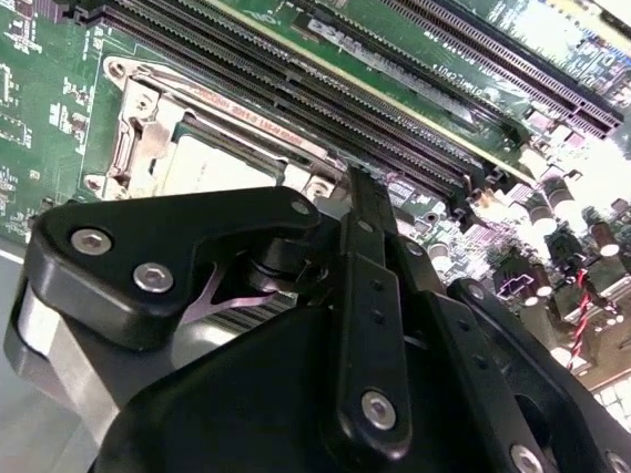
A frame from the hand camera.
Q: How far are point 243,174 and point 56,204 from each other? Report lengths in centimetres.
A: ~9.7 centimetres
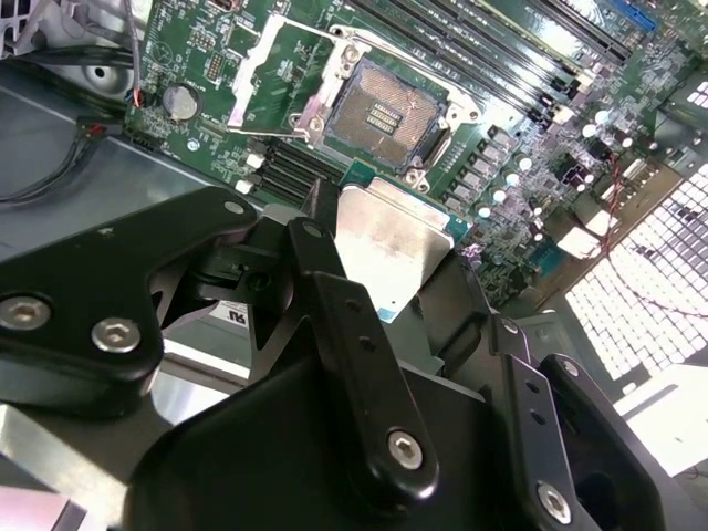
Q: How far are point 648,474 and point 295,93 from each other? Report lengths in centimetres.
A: ~24.7 centimetres
